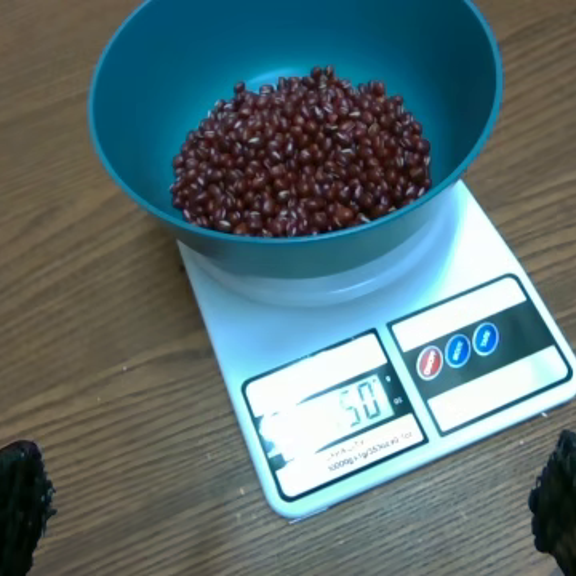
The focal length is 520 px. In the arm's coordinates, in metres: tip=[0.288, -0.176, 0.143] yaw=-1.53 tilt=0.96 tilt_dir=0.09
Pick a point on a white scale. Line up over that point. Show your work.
White scale: at (394, 357)
Spot straight below the gripper: (325, 530)
Error right in the image: about 0.033 m
Error up in the image: about 0.071 m
Image right, in the arm's axes = (cos(yaw), sin(yaw)) = (cos(-1.53), sin(-1.53)) = (0.041, -0.999)
Image up, in the arm's axes = (-sin(yaw), cos(yaw)) = (0.999, 0.041)
Move = error right * image right + error up * image up = 0.033 * (0.041, -0.999) + 0.071 * (0.999, 0.041) = (0.072, -0.030) m
Goal = tip + move = (0.288, -0.176) + (0.072, -0.030) = (0.360, -0.206) m
Distance to move = sqrt(0.072^2 + (-0.030)^2) = 0.078 m
Lined up before the move (within 0.02 m)? 0.078 >= 0.02, so no
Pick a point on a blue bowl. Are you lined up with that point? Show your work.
Blue bowl: at (189, 47)
Spot straight below the gripper: (325, 530)
Error right in the image: about -0.062 m
Error up in the image: about 0.215 m
Image right, in the arm's axes = (cos(yaw), sin(yaw)) = (cos(-1.53), sin(-1.53)) = (0.041, -0.999)
Image up, in the arm's axes = (-sin(yaw), cos(yaw)) = (0.999, 0.041)
Move = error right * image right + error up * image up = -0.062 * (0.041, -0.999) + 0.215 * (0.999, 0.041) = (0.212, 0.071) m
Goal = tip + move = (0.288, -0.176) + (0.212, 0.071) = (0.500, -0.105) m
Distance to move = sqrt(0.212^2 + 0.071^2) = 0.224 m
Lined up (within 0.02 m)? 0.224 >= 0.02, so no
